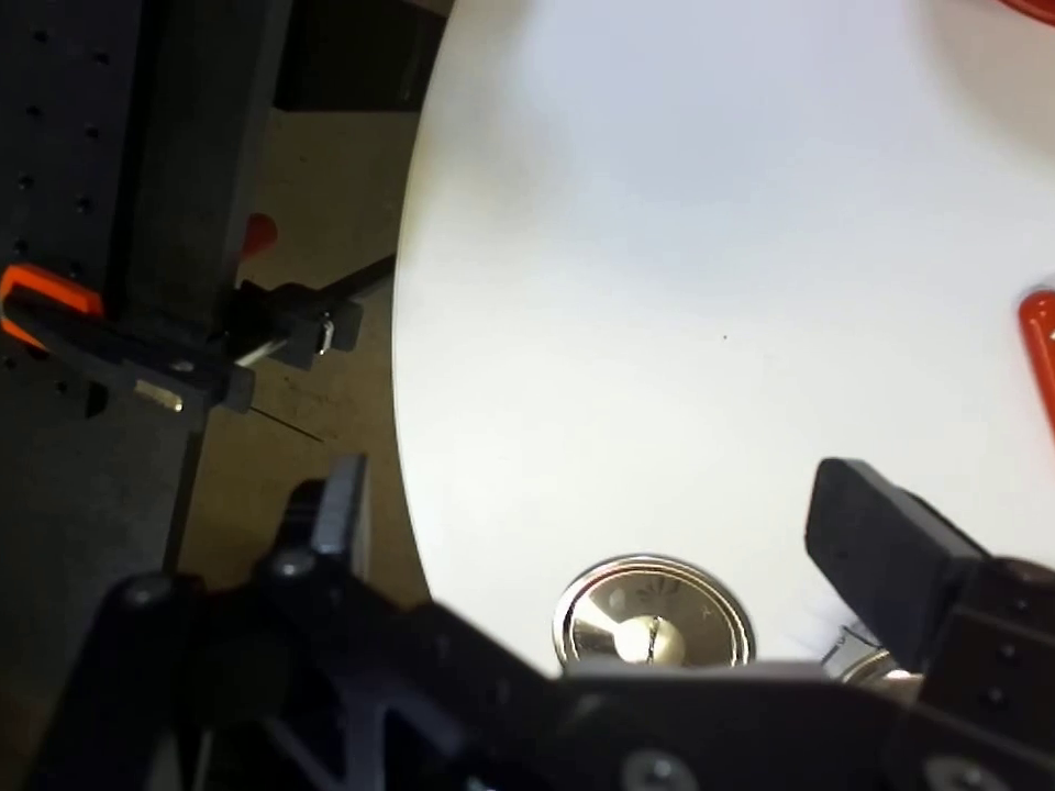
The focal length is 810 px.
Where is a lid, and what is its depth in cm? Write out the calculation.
Location: (687, 598)
Opposite edges: (556, 609), (744, 611)
Apparent span = √((744 - 556)² + (611 - 609)²) = 188 px
Actual span ≈ 9.5 cm
Distance from the camera = focal length · actual span / apparent span = 810 · 9.5 / 188 = 40.9 cm
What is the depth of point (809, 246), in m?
0.337
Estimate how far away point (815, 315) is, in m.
0.347
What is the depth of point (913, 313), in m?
0.335
